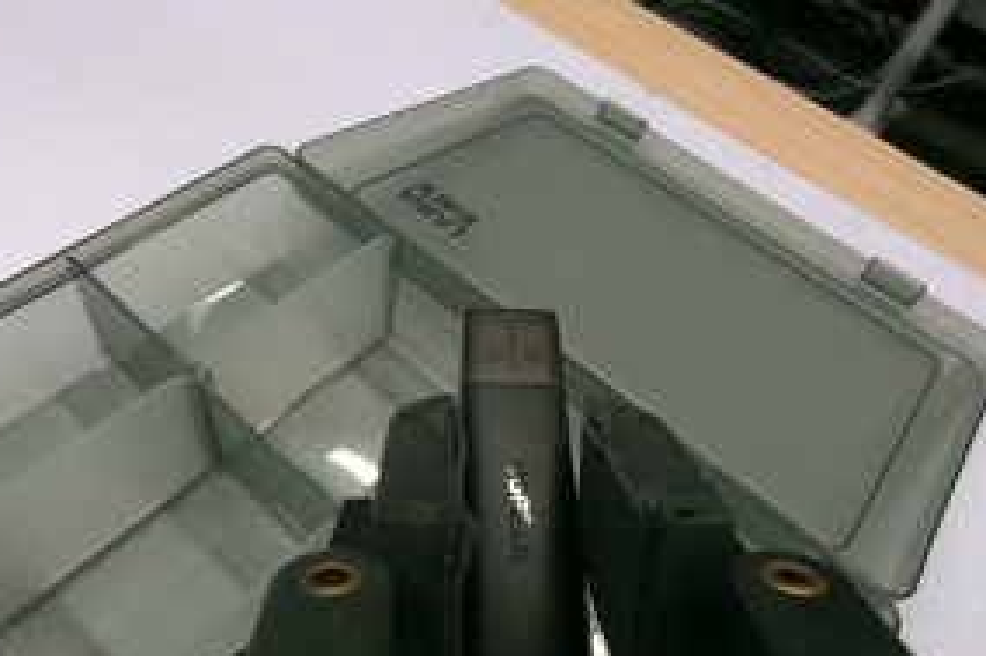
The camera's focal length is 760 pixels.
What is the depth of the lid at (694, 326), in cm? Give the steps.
Actual span ≈ 21.2 cm
Endpoints: (360, 125), (952, 481)
Apparent span = √((952 - 360)² + (481 - 125)²) = 691 px
Depth = focal length × actual span / apparent span = 760 × 21.2 / 691 = 23.3 cm
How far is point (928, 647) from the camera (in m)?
0.198
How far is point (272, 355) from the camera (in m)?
0.187
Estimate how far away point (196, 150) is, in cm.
26.6
